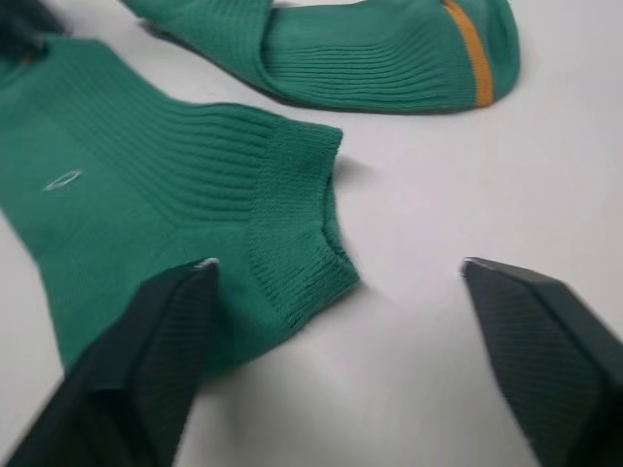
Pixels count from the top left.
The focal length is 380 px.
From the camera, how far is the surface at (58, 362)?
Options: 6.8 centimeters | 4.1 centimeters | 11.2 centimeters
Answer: 11.2 centimeters
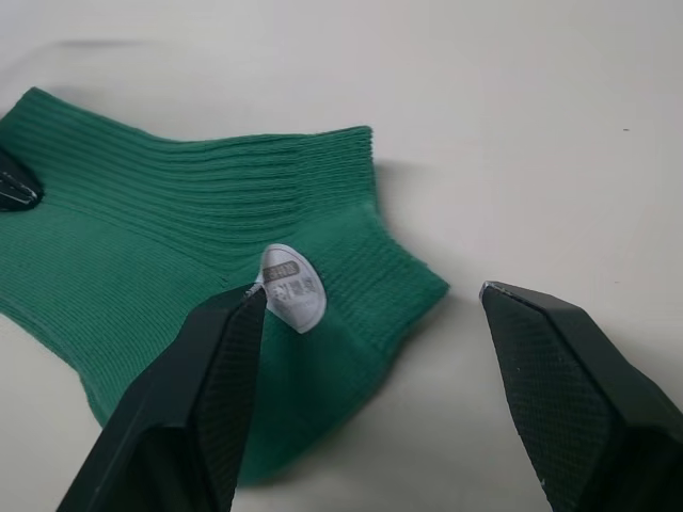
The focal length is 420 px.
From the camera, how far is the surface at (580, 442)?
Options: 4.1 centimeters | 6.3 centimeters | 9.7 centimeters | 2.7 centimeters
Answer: 6.3 centimeters
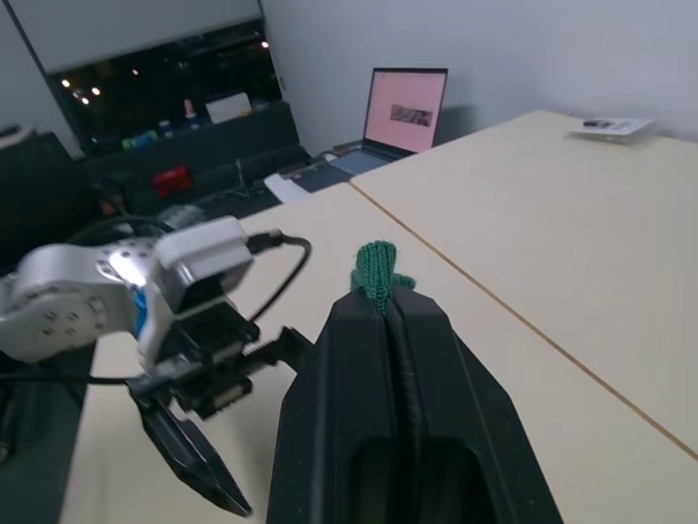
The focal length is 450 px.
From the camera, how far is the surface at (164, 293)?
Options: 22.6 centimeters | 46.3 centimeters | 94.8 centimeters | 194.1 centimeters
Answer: 22.6 centimeters
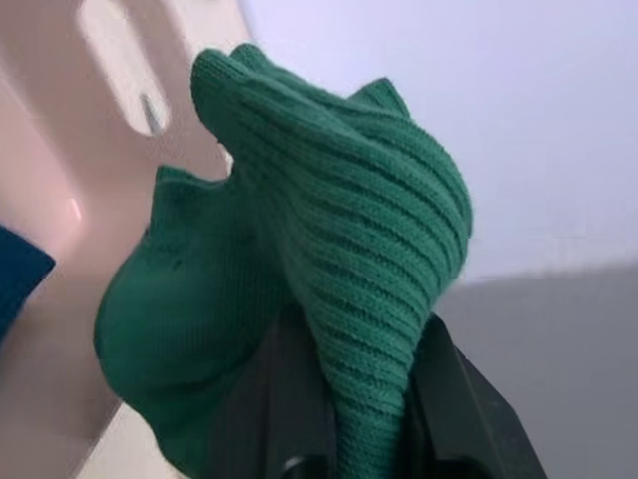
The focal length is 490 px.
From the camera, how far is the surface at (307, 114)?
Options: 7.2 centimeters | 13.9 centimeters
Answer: 7.2 centimeters
